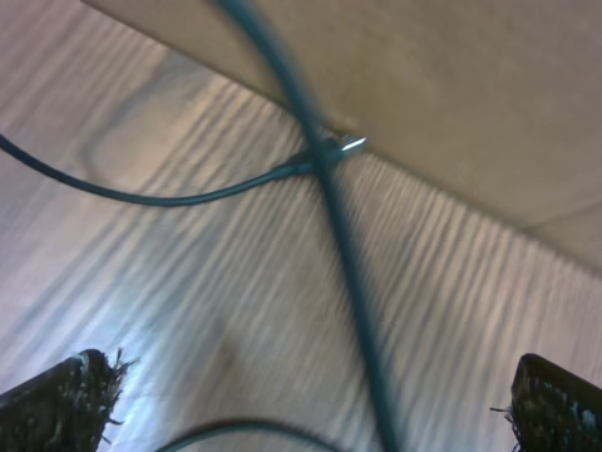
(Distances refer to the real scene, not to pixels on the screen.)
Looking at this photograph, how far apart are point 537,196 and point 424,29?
10.1 cm

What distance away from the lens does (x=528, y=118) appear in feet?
0.503

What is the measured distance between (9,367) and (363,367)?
0.152m

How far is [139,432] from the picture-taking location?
0.570 ft

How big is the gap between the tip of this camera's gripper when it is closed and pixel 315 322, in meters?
0.100

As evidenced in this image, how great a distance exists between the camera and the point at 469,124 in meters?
0.171

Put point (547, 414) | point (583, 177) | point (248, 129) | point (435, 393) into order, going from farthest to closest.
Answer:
point (248, 129) > point (435, 393) > point (583, 177) > point (547, 414)

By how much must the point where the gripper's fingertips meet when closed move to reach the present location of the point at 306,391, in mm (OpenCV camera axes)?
(-1, 41, 91)

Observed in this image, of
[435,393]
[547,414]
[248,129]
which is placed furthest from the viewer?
[248,129]

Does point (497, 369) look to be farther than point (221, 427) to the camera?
Yes

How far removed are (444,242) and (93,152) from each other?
18.2cm

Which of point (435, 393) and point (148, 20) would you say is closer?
point (435, 393)

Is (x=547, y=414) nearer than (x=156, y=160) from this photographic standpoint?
Yes

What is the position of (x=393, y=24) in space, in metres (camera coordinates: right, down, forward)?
(0.034, -0.074, 0.146)

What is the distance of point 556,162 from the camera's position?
0.543 ft

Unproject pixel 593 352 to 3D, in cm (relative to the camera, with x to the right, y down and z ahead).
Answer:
(15.6, 6.7, 20.8)

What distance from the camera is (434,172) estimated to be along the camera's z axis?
21.1cm

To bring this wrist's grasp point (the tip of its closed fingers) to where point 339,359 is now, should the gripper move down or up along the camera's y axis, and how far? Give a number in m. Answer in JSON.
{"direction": "down", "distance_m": 0.028}

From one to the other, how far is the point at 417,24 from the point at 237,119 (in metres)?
0.105

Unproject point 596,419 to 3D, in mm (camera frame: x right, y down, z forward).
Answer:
(51, 33, 67)

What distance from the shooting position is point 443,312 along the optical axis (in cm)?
20.3

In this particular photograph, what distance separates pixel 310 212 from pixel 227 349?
0.076m

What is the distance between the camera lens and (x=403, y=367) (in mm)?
194

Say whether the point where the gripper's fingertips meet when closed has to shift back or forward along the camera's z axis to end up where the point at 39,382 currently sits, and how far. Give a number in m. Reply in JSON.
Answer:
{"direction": "back", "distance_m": 0.020}

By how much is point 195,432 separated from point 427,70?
0.178 metres

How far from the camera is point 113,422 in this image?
0.173 metres

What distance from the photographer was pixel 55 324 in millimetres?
179
